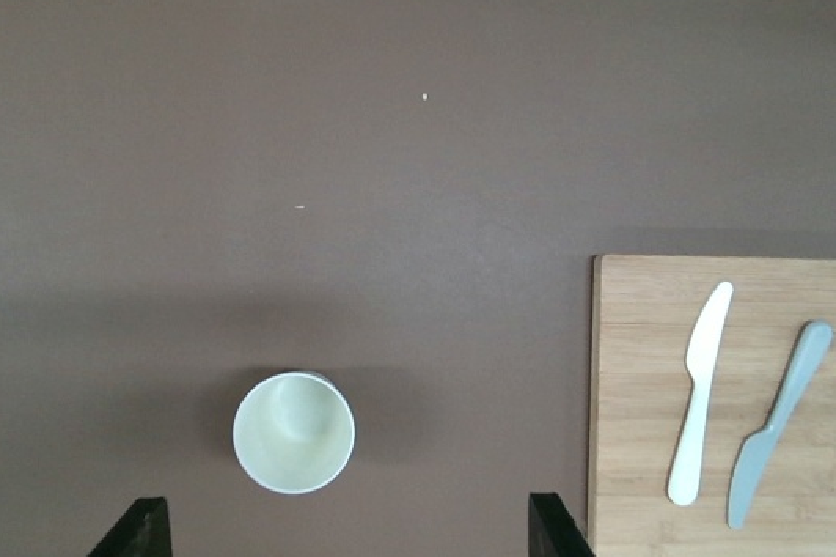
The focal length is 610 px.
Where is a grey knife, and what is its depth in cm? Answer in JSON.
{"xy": [778, 420], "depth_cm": 46.3}
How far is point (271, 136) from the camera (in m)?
0.458
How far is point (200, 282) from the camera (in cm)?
45.6
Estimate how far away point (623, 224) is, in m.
0.473
